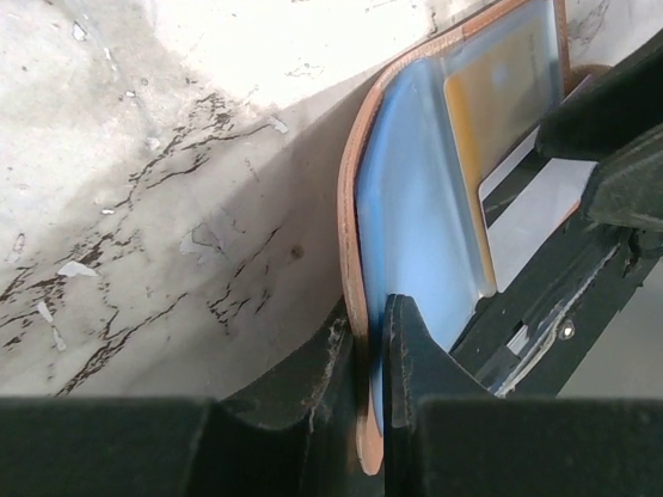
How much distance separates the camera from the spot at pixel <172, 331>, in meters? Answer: Roughly 0.130 m from the viewpoint.
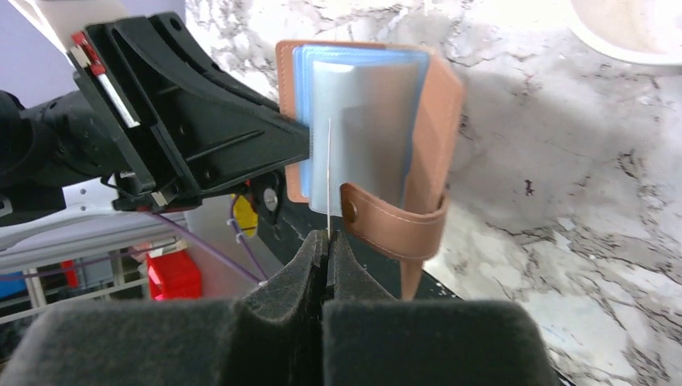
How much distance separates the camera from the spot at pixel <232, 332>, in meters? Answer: Roughly 0.033 m from the viewpoint.
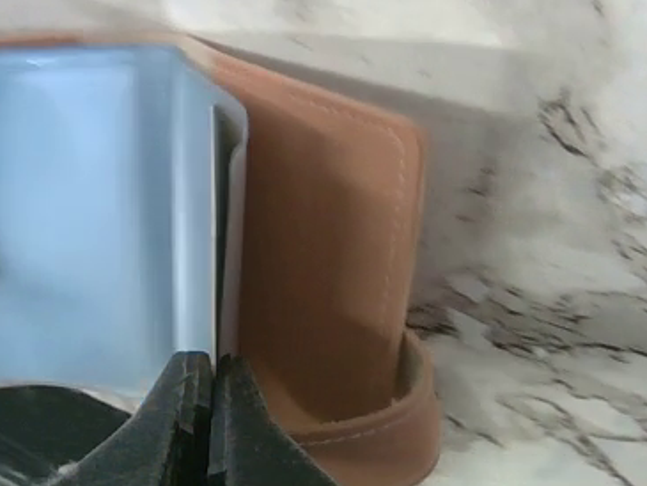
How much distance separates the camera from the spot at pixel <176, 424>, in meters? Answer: Roughly 0.102 m from the viewpoint.
